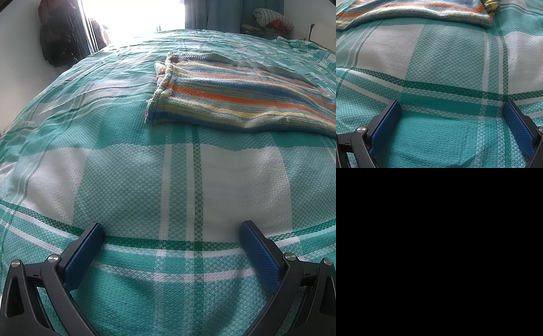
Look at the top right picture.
From the viewpoint of this photo, the garment at 419,2 is 7.3 inches away.
The distance between the lens and the spot at pixel 425,11 is 6.2 inches.
Seen from the camera, the spot at pixel 506,129 lies at a depth of 3.4 inches.
The depth of the spot at pixel 429,41 is 5.3 inches.
Between the spot at pixel 410,64 and the spot at pixel 382,133, the greater distance from the camera belongs to the spot at pixel 410,64.
The z-distance from the camera to the spot at pixel 429,53 is 4.9 inches.
The camera is separated from the spot at pixel 371,25 by 6.7 inches.
The actual distance between the spot at pixel 410,64 and the garment at 419,2 is close to 5.3 inches.
